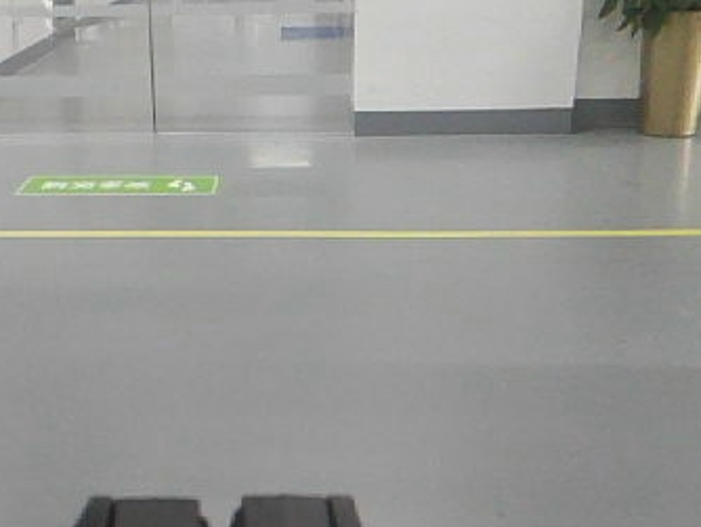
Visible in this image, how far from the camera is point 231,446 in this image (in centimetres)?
203.3

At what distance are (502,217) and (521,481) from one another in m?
1.722

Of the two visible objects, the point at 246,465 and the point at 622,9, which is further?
the point at 622,9

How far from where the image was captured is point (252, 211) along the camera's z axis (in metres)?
3.613

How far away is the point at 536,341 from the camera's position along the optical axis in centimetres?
259.0

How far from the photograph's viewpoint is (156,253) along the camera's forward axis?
313.6cm

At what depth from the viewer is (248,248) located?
3201 millimetres

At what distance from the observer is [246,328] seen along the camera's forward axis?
102.47 inches

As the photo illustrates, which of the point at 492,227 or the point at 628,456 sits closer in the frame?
the point at 628,456

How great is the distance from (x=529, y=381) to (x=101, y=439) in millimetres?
951

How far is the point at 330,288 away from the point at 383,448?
893 millimetres

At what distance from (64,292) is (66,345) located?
1.204ft

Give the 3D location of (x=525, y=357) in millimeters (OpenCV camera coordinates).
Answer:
(401, 219, 2491)

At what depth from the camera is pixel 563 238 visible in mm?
3365

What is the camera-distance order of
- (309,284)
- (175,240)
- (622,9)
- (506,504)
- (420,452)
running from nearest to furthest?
1. (506,504)
2. (420,452)
3. (309,284)
4. (175,240)
5. (622,9)

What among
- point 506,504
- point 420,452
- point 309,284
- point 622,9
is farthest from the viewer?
point 622,9

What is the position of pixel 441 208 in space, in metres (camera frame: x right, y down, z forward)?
(0.311, -0.189, 3.656)

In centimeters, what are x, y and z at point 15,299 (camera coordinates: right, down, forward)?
(-91.4, 9.8, 275.1)

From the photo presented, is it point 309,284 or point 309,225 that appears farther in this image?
point 309,225

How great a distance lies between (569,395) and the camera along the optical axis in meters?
2.314

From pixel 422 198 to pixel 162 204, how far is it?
936 mm

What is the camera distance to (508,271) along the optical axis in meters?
3.065

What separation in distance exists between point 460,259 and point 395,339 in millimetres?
666
